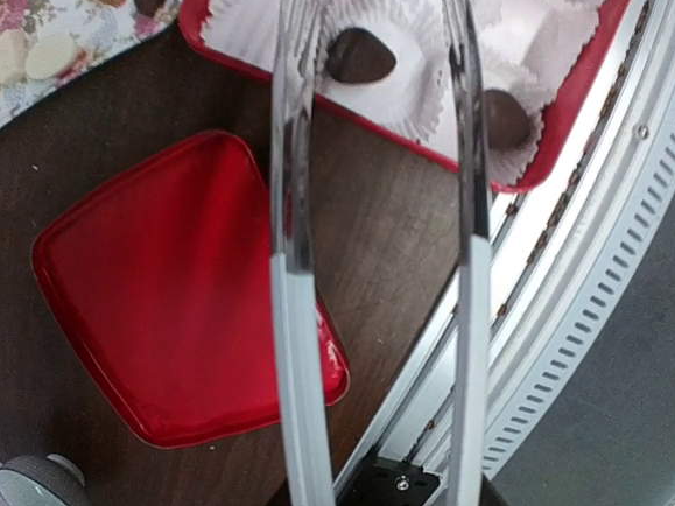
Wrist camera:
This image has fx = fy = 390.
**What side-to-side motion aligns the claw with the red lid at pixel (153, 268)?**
14.7cm to the left

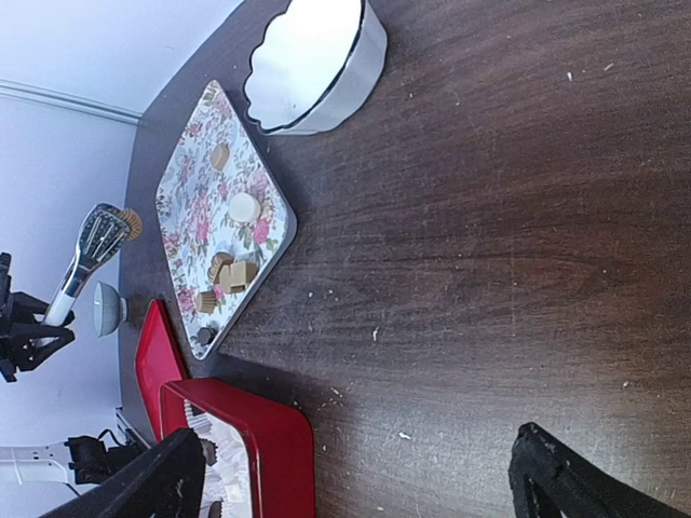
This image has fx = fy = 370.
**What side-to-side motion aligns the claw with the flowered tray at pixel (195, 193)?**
19.7cm to the left

